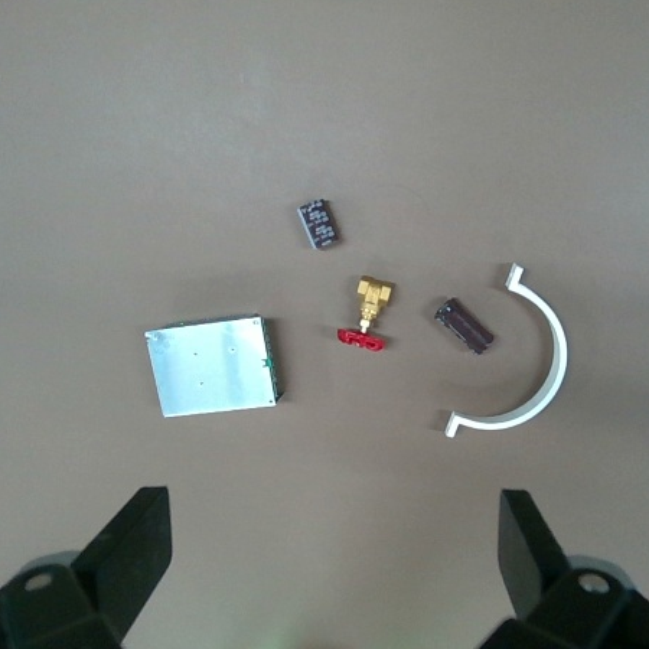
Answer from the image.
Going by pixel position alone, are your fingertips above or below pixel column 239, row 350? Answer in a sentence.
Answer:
The fingertips appear below pixel column 239, row 350 in the shot.
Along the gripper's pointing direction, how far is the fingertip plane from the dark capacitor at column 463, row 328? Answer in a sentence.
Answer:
In the pointing direction, the distance still to close between the jaws and the dark capacitor at column 463, row 328 is 42 cm.
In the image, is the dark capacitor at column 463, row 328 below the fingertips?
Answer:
No.
